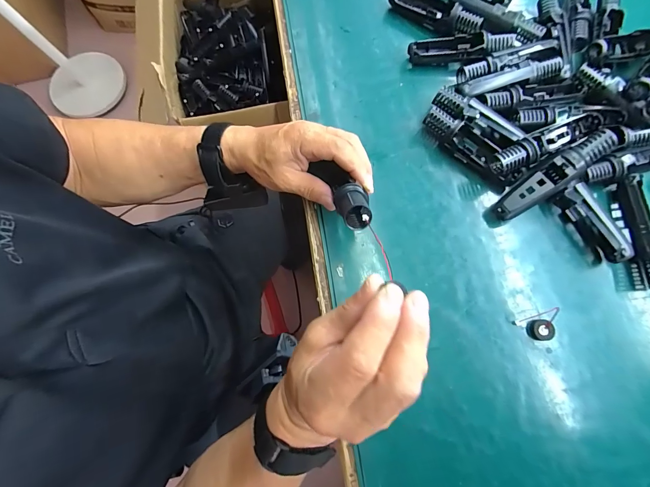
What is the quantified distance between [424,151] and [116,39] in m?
1.646

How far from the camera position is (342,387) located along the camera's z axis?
0.171m

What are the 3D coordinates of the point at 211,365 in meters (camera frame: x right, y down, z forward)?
(-0.148, 0.159, 0.424)

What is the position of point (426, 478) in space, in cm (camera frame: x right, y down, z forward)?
(9.6, 22.2, 30.6)

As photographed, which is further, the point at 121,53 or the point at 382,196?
the point at 121,53

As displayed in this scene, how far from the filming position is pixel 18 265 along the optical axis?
205mm

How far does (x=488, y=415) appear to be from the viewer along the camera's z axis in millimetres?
313

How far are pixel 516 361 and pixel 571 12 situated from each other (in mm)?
422

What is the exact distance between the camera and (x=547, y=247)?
35.6 cm

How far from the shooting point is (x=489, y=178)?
366 mm

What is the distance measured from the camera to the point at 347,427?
18.2 centimetres

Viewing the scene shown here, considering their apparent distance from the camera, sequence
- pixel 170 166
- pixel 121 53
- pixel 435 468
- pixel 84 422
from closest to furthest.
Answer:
pixel 84 422 → pixel 435 468 → pixel 170 166 → pixel 121 53

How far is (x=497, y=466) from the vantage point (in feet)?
0.992

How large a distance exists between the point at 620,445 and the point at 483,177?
0.945 ft

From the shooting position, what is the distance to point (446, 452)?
30.6 centimetres

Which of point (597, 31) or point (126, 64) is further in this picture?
point (126, 64)

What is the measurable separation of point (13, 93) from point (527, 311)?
0.536 metres

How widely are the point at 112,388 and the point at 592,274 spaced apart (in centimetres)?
46.7

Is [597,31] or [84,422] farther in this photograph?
[597,31]

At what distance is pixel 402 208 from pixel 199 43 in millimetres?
577

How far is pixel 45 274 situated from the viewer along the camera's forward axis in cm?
22.2

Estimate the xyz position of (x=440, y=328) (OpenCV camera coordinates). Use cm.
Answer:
(11.8, 8.7, 33.2)

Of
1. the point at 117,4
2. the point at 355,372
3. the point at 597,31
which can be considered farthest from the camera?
the point at 117,4
